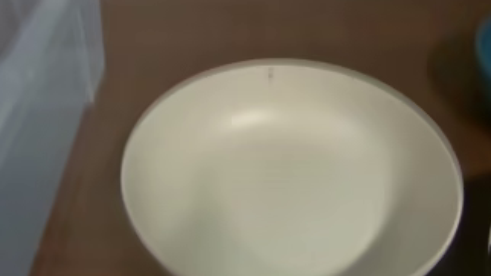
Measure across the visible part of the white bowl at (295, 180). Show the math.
Actual size ≈ 19.3 cm
Edges: (122, 191), (461, 191)
Size in the image = 461 - 122 = 339 px
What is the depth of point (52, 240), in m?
0.316
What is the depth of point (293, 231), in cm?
31.6
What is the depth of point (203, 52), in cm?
48.9
